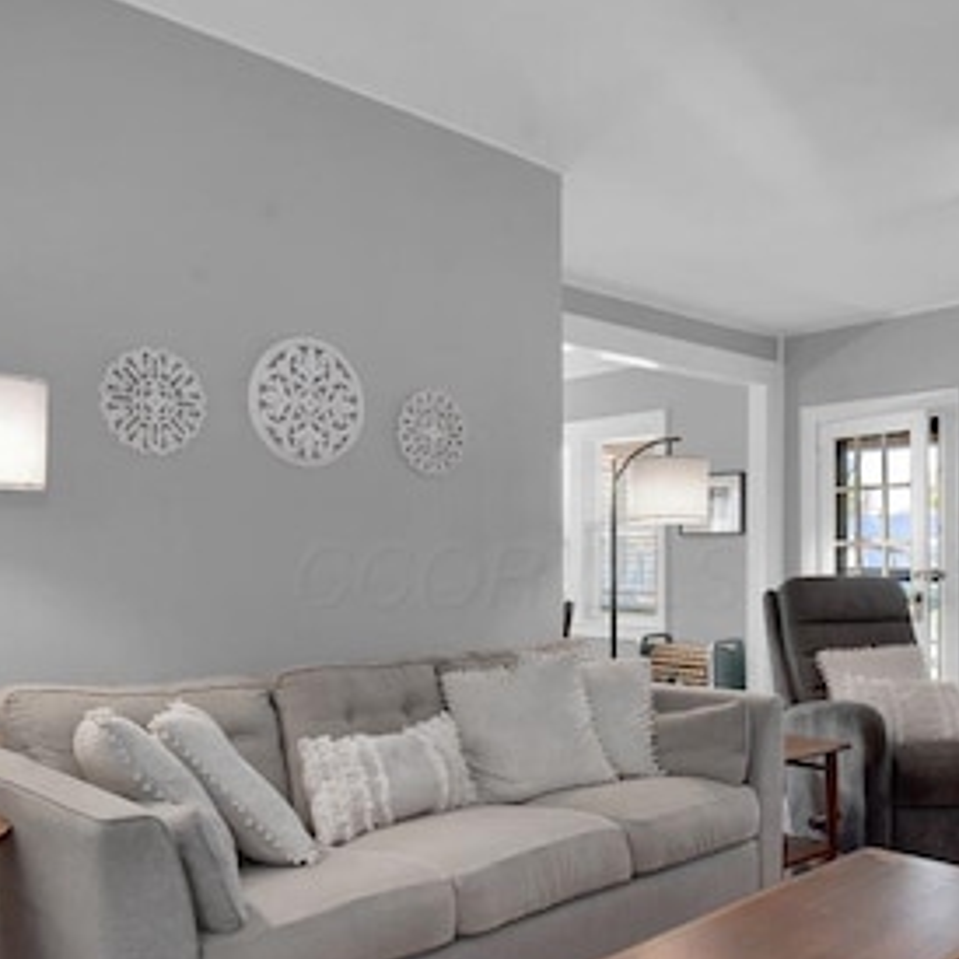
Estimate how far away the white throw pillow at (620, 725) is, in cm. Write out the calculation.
Edges: (614, 658), (627, 778)
Real span ≈ 37.9 cm
Span in pixels = √((627 - 614)² + (778 - 658)²) = 121 px
Focal length ≈ 1070 px
Depth = focal length · real span / span in pixels = 1070 · 37.9 / 121 = 335.1 cm
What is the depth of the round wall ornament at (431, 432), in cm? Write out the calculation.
Edges: (431, 388), (431, 476)
Real span ≈ 30.6 cm
Span in pixels = 476 - 388 = 88 px
Depth = focal length · real span / span in pixels = 1070 · 30.6 / 88 = 372.1 cm
